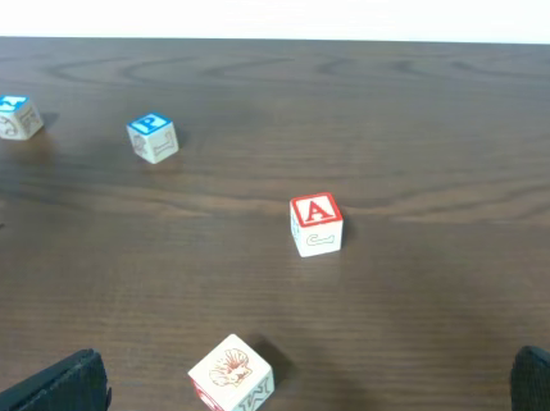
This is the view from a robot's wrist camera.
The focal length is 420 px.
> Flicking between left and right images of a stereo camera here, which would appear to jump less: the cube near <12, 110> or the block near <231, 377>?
the cube
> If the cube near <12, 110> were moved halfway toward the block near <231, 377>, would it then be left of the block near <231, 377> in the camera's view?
yes
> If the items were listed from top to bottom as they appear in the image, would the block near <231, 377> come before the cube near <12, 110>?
no
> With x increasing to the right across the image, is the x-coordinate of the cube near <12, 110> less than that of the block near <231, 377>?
yes
